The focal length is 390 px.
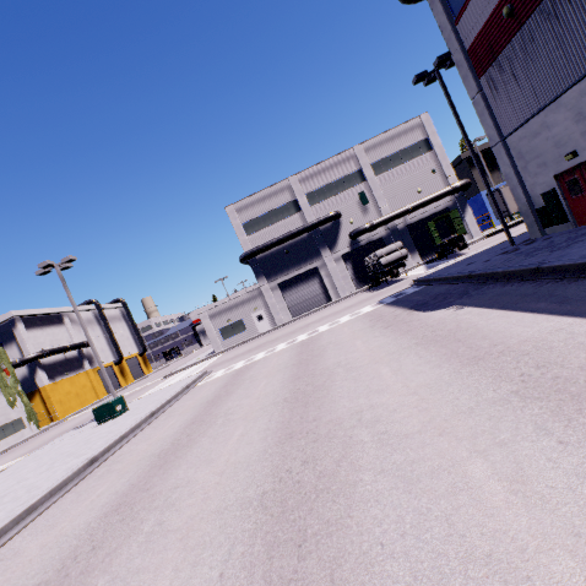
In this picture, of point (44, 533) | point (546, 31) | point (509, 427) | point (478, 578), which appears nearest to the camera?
point (478, 578)

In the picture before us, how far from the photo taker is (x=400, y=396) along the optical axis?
7013mm

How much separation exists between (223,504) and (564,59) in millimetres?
17376

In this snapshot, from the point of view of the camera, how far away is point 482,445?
4424mm

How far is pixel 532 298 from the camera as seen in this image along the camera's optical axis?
9763 mm

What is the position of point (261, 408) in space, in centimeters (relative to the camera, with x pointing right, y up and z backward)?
(-86, -315, -1049)

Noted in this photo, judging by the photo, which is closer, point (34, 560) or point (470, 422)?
point (470, 422)

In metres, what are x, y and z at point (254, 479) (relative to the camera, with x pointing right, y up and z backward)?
(-0.62, -2.98, -6.12)

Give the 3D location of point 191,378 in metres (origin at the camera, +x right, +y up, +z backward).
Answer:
(-6.81, -5.74, -25.87)

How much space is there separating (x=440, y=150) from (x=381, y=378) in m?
42.6

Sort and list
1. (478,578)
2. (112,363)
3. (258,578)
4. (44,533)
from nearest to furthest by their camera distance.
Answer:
(478,578)
(258,578)
(44,533)
(112,363)

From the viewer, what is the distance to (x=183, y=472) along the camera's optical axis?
26.2ft

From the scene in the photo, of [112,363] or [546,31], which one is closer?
[546,31]

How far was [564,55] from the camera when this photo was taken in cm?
1402

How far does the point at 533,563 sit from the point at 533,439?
1.68 m

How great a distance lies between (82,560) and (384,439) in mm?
5006

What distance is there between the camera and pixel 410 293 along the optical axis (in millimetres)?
21865

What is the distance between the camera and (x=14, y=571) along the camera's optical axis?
6556mm

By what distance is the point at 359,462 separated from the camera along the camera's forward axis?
522 centimetres

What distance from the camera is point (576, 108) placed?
14.4 metres

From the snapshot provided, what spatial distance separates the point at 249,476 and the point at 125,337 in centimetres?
7894

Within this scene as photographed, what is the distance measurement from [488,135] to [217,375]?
19.2 m

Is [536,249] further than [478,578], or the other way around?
[536,249]
